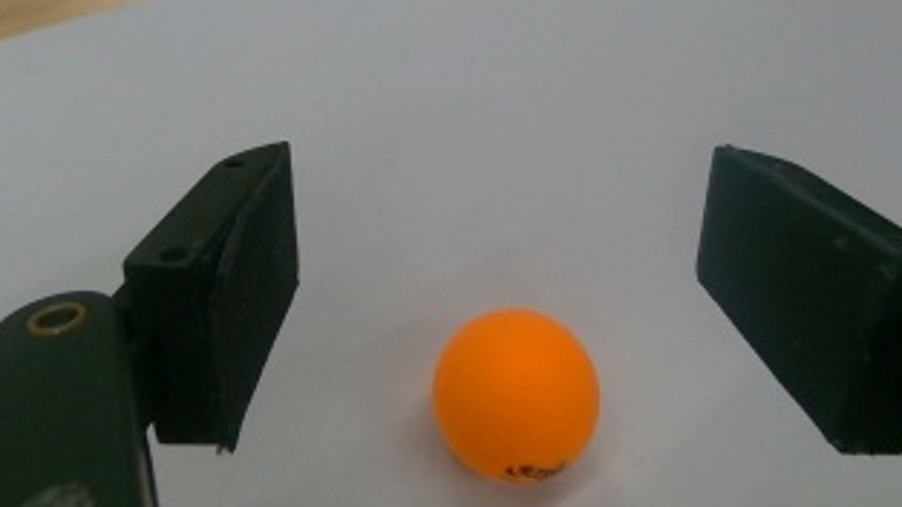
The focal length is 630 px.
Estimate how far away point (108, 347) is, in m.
0.061
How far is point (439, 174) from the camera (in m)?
0.220
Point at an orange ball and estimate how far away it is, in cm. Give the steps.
Pixel: (514, 387)
Opposite edges: (515, 309), (515, 482)
Apparent span = 482 - 309 = 173 px
Actual span ≈ 3.8 cm
Distance from the camera = focal length × actual span / apparent span = 630 × 3.8 / 173 = 13.8 cm
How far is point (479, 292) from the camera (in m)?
0.192
